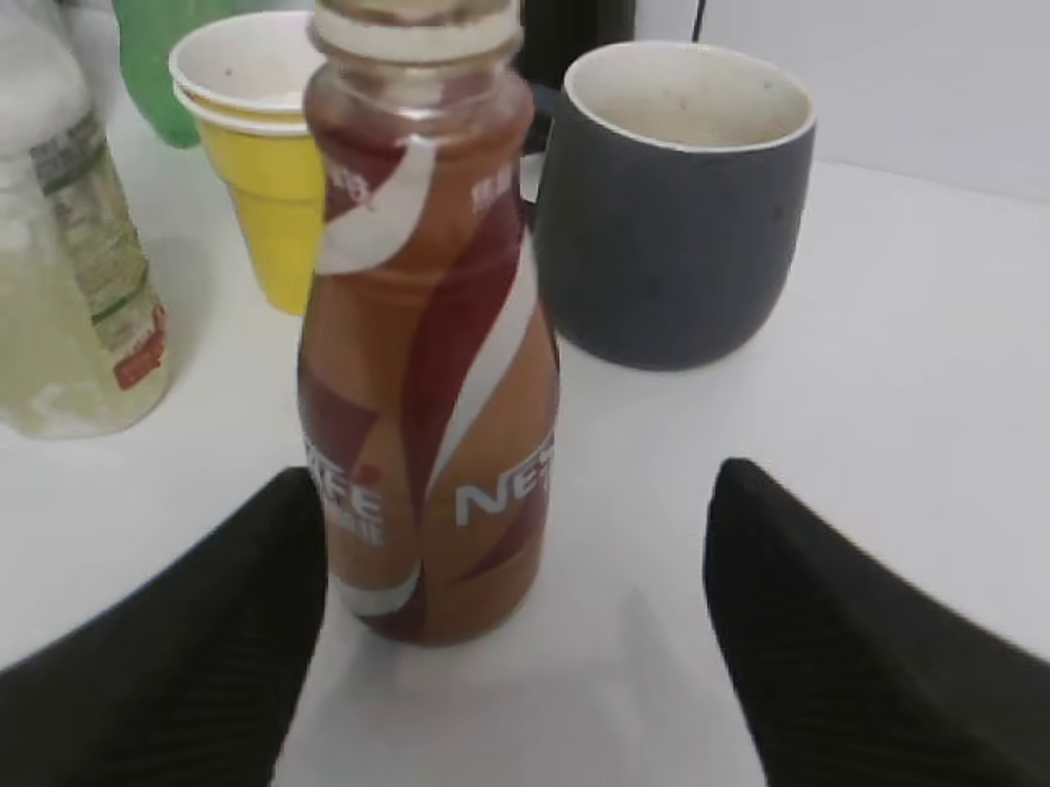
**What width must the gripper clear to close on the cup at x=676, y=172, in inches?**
about 3 inches

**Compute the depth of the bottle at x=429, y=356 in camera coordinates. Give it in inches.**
about 5 inches

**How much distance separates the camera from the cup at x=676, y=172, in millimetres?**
about 224 millimetres

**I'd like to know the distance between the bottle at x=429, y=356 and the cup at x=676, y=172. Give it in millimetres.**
about 115 millimetres

